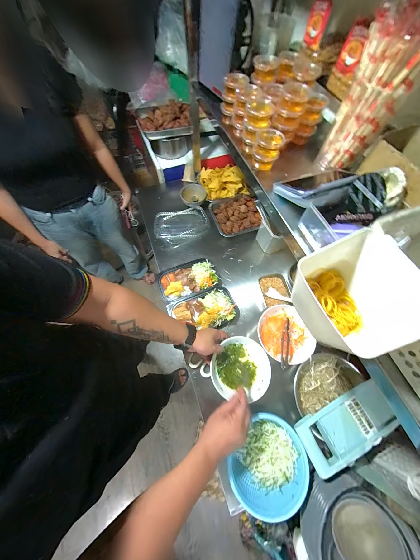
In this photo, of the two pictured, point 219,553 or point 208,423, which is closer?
point 208,423

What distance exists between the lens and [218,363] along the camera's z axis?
23.04 inches

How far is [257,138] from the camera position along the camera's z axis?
0.41 metres

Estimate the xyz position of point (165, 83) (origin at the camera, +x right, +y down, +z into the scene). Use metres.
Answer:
(-0.199, -0.888, 0.845)

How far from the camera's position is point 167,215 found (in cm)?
80.1

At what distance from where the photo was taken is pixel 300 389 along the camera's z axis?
55.2 cm

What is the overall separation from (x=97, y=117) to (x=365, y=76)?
1358mm

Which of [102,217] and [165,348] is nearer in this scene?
[102,217]

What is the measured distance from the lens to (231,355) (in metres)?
0.59

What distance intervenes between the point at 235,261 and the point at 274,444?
0.58 m

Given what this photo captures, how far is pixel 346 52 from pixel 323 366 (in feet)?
2.54

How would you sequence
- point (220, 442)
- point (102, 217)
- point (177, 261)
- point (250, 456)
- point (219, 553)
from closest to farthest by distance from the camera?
point (220, 442) < point (250, 456) < point (177, 261) < point (102, 217) < point (219, 553)

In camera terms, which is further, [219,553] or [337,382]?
[219,553]

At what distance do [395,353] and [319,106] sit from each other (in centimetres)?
51.1

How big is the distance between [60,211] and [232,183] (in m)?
0.71

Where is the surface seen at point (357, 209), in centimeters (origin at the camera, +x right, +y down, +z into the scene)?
(25.6, -12.3, 32.5)

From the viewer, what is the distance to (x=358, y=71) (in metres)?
0.32

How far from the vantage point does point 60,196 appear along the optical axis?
707 millimetres

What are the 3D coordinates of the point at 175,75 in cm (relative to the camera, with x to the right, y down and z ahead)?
(-16.3, -96.8, 88.9)

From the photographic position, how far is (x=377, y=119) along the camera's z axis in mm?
342

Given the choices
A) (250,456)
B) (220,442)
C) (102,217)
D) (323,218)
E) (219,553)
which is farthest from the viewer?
(219,553)

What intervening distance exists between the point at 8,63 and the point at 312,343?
1155 mm

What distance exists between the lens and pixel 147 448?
3.739 feet
